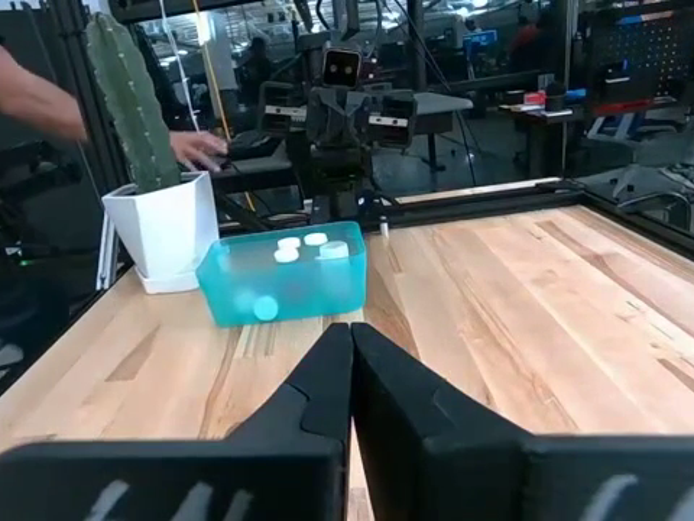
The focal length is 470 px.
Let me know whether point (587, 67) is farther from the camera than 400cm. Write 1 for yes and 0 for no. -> 0
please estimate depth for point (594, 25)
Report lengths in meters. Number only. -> 2.028
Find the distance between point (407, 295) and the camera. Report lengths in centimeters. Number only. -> 52.9
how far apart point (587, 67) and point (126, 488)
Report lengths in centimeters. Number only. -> 249.6
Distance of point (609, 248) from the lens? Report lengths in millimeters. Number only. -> 588
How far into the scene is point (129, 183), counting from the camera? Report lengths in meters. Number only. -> 0.707
